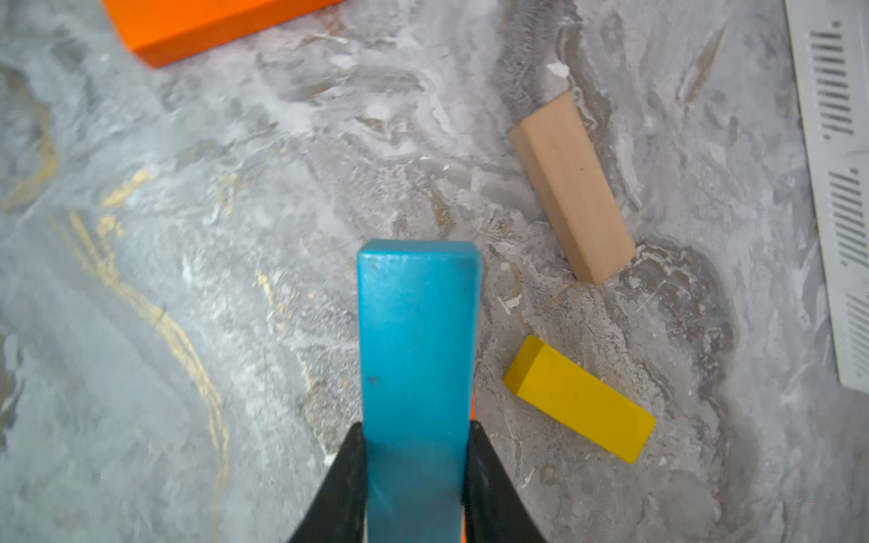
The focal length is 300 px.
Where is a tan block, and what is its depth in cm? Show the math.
Position in the image: (550, 140)
Opposite edges: (537, 111), (613, 274)
Size in the image = √((613 - 537)² + (274 - 111)²) = 180 px
Actual size ≈ 9.0 cm
Depth = focal length × actual size / size in the image = 300 × 9.0 / 180 = 15.0 cm
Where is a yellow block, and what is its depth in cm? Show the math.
Position in the image: (544, 378)
Opposite edges: (564, 424), (595, 377)
Size in the image = √((595 - 564)² + (424 - 377)²) = 56 px
Actual size ≈ 3.0 cm
Depth = focal length × actual size / size in the image = 300 × 3.0 / 56 = 16.1 cm
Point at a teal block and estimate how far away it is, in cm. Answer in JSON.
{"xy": [417, 278], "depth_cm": 7.0}
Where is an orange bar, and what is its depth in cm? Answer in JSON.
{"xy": [167, 30], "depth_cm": 11.5}
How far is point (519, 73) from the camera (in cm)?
16.0
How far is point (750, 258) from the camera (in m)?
0.202
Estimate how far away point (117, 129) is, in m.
0.127
